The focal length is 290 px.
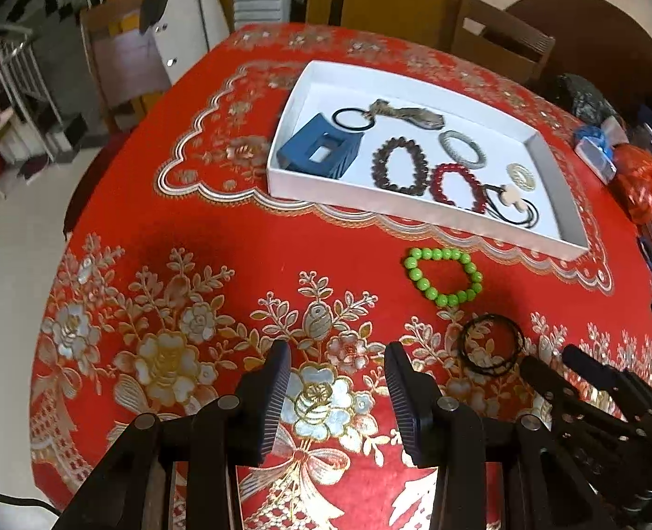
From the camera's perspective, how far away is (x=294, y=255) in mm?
208

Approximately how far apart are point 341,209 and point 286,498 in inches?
8.49

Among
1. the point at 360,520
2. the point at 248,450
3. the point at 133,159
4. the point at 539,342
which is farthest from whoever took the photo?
the point at 133,159

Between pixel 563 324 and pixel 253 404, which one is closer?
pixel 253 404

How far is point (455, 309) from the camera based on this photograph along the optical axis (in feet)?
0.663

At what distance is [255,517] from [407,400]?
14.4cm

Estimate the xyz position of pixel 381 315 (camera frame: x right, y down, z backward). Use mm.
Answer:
(38, 35, -194)

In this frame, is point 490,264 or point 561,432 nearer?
point 561,432

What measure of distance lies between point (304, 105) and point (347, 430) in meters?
0.315

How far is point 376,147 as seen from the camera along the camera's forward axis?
26.5 cm

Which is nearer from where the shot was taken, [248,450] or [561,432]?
[248,450]

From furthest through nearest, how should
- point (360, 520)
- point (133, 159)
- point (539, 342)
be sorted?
point (133, 159) > point (539, 342) > point (360, 520)

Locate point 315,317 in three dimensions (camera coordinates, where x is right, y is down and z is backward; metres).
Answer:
(-0.007, 0.035, -0.189)

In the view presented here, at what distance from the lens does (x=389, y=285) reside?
205mm

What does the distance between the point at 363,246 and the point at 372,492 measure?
0.178 metres

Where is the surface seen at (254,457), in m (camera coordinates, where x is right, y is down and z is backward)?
(-0.020, 0.051, -0.063)

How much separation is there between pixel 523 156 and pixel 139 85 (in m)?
0.982

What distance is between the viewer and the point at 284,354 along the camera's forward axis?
109 millimetres

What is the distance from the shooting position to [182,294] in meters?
0.186

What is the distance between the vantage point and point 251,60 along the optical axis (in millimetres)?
344

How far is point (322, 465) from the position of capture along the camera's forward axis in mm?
147

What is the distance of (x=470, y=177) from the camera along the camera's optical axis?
25.8cm

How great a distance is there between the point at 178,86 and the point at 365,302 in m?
0.377
